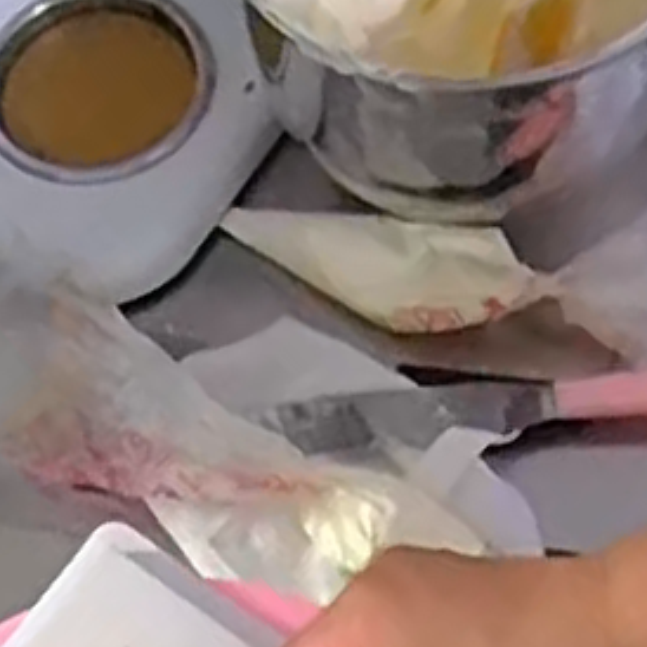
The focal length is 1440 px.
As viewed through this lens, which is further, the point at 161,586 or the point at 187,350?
the point at 187,350

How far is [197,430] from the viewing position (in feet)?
2.30

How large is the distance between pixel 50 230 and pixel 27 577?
18.9 centimetres

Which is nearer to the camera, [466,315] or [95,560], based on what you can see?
[95,560]

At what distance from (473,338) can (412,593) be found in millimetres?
356

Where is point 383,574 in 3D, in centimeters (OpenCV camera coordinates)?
(1.9, 7.9, 45.1)

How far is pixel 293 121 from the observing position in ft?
2.29

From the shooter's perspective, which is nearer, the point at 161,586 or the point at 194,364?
the point at 161,586

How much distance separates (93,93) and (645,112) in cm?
30.8

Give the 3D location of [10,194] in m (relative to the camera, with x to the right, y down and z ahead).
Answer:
(-0.167, -0.069, 0.776)

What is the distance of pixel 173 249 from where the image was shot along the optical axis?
0.77 meters

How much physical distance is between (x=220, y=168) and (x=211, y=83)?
55 millimetres

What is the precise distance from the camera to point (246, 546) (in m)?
0.69

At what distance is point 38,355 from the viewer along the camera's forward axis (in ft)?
2.37

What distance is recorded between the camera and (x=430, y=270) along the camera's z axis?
2.374 ft

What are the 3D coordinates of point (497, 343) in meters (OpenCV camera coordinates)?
(0.095, 0.011, 0.781)

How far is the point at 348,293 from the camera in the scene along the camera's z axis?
0.75 m

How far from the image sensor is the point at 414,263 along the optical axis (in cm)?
72.4

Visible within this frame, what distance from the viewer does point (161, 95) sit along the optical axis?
808 mm

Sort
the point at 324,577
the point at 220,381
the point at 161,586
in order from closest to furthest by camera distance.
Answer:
the point at 161,586 < the point at 324,577 < the point at 220,381

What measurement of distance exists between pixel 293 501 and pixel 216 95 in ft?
0.79

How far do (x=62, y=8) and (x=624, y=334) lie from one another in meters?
0.37

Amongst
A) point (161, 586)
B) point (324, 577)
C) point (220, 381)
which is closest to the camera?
point (161, 586)
